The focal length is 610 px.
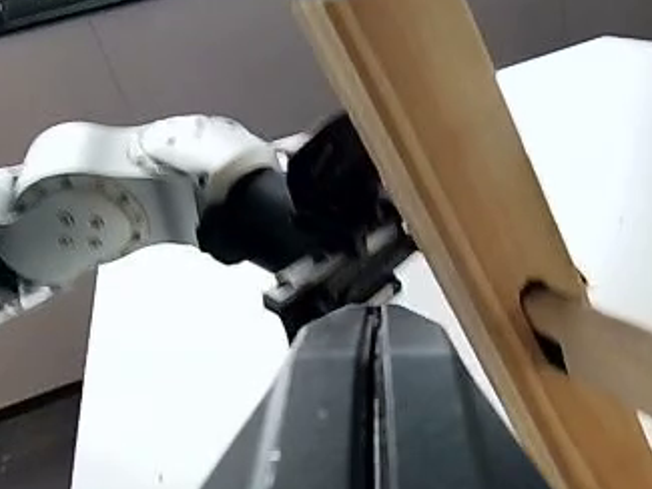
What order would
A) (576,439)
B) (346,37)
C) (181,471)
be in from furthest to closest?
(181,471), (576,439), (346,37)

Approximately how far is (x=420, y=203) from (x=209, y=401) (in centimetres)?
28.1

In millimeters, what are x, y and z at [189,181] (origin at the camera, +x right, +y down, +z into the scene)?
(-60, -28, 286)

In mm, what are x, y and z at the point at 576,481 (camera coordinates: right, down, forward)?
(78, 74, 177)

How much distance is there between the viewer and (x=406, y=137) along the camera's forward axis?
5.72 inches

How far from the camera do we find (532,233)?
0.159 m

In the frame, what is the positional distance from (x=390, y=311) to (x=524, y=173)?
83mm

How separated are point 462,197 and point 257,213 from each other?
0.130 m

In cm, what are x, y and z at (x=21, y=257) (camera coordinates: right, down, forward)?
(-14.2, 0.7, 30.9)

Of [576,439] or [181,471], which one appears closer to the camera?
[576,439]

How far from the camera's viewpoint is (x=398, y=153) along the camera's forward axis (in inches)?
5.74

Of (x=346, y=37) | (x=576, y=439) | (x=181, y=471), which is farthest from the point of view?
(x=181, y=471)

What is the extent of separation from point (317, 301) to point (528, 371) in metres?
0.097

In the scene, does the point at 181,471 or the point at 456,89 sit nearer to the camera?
the point at 456,89

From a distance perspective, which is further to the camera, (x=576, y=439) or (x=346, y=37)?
(x=576, y=439)

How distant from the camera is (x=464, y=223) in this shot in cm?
15.3

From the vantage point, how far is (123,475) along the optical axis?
0.357 metres

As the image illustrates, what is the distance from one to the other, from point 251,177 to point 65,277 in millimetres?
113

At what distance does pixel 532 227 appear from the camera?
15.9 cm

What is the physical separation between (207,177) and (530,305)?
164mm

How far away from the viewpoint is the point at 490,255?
0.515 feet

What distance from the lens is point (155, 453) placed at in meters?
0.364

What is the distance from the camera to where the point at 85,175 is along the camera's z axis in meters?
0.291
